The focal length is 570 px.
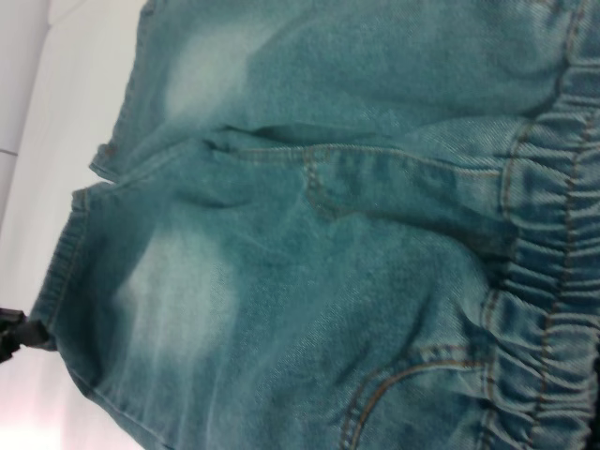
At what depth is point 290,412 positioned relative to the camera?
0.302 metres

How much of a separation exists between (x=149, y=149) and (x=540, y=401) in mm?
367

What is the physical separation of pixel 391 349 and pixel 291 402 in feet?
0.236

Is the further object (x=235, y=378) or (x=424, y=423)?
(x=235, y=378)

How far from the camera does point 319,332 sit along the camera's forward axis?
29.8cm

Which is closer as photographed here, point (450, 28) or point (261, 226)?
point (450, 28)

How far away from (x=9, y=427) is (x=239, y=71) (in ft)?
1.713

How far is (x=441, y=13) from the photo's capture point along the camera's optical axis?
0.275 meters

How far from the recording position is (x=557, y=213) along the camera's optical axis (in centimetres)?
21.8

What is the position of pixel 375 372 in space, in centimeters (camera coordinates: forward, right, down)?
(26.7, 3.3, 6.9)

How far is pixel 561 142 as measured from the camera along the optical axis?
0.221 metres

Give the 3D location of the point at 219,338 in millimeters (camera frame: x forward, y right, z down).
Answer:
(369, -56, 73)

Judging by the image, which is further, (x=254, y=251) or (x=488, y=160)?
(x=254, y=251)

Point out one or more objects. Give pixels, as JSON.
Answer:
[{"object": "elastic band", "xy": [544, 282]}]

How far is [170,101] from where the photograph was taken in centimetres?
50.4

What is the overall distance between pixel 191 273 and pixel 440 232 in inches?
8.43

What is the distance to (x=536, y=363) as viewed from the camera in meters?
0.213

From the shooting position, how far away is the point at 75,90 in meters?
0.725
